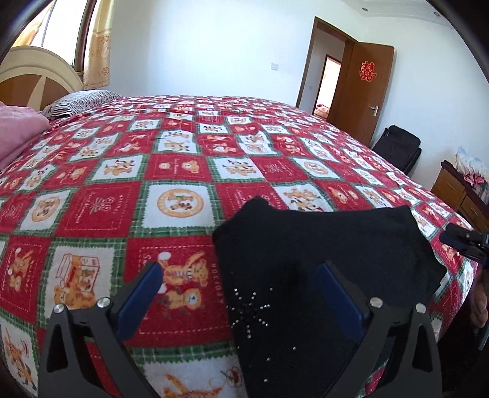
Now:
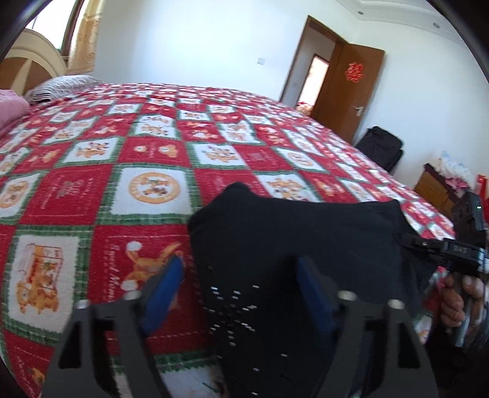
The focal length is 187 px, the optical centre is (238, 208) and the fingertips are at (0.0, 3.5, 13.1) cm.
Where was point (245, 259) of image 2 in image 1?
[261, 266]
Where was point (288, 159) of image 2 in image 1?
[304, 168]
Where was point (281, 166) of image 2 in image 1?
[297, 176]
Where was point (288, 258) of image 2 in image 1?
[305, 264]
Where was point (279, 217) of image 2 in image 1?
[295, 227]
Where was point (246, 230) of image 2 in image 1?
[262, 241]
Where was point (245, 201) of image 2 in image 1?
[262, 215]
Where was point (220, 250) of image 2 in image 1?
[239, 258]
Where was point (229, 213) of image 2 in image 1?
[248, 226]
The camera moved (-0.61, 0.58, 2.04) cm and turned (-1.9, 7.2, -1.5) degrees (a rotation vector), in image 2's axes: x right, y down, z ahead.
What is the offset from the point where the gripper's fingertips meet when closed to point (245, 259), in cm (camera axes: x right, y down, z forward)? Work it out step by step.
In image 1: (261, 266)
Lens distortion: too large to triangulate
Estimated depth ≈ 11.8 cm
Right of the camera = (x - centre x) · depth / focal length = (245 - 238) · 11.8 / 187 = 0.4 cm
Down from the camera = (y - centre y) · depth / focal length = (259 - 208) · 11.8 / 187 = 3.2 cm
Offset = (right, down, depth) - fingertips = (0.4, 3.2, 11.8) - (0.0, 3.5, 13.1) = (0.4, -0.3, -1.3) cm
Would closing now pinch that exact spot? yes
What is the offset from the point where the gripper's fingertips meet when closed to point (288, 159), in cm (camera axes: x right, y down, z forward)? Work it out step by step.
In image 1: (304, 168)
Lens distortion: small
With the camera's turn undone = (304, 168) rotated by (1.9, -7.2, 1.5) degrees = (280, 164)
Disparity in x = 280 - 288 = -8 px, too small to triangulate
Estimated depth ≈ 33.0 cm
Right of the camera ≈ 9.2 cm
Down from the camera ≈ -9.2 cm
Offset = (right, down, depth) - fingertips = (9.2, -9.2, 33.0) - (0.0, 3.5, 13.1) = (9.2, -12.7, 19.9) cm
Would closing now pinch that exact spot? no
